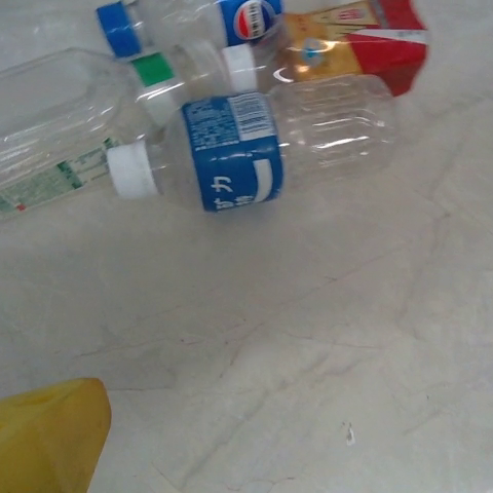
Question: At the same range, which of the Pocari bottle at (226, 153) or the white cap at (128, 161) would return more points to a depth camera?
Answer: the Pocari bottle

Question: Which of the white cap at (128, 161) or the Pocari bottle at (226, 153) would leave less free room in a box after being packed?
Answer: the Pocari bottle

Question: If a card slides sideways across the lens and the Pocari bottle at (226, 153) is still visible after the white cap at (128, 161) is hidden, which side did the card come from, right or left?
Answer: left

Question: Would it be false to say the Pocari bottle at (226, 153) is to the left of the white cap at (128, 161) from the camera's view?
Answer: yes

